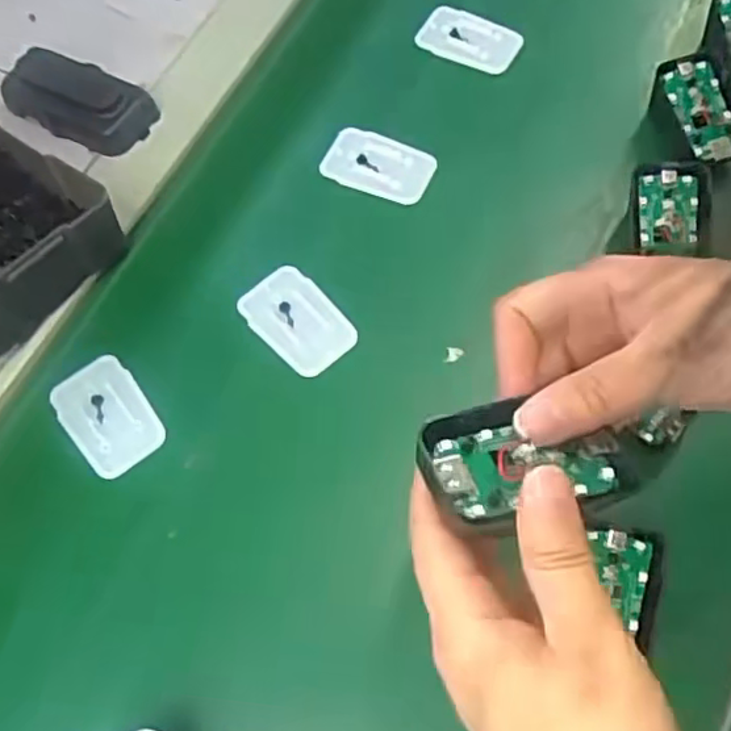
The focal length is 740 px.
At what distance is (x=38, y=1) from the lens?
553 mm

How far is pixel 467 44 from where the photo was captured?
0.517m

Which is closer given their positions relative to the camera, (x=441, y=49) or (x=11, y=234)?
(x=11, y=234)

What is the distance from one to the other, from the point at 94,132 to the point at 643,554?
41.0 cm

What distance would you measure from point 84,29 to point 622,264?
46.3 centimetres

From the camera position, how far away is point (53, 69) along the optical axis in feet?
1.630

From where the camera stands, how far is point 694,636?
43.7 cm

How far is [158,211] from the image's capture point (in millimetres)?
474

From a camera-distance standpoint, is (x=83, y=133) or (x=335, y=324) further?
(x=83, y=133)

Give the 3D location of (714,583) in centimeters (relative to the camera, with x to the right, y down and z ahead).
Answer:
(20.5, 12.8, 43.9)

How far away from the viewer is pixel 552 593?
214mm

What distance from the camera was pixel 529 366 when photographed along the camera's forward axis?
273mm

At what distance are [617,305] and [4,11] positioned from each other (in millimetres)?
519

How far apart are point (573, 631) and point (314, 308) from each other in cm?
26.8

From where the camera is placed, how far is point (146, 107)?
48.7 cm

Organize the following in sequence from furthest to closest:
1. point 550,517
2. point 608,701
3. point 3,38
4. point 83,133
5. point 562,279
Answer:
point 3,38
point 83,133
point 562,279
point 550,517
point 608,701

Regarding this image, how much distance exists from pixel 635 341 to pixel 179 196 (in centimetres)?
32.7

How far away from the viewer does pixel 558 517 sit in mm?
219

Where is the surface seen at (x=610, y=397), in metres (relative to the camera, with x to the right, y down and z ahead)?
(0.081, 0.011, 0.247)

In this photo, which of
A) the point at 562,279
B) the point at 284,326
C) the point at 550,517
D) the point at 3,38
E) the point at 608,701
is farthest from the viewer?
the point at 3,38

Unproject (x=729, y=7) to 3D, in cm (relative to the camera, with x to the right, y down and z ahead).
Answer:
(23.7, -23.3, 48.8)

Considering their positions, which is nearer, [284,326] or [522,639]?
[522,639]

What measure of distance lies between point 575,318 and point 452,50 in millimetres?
319
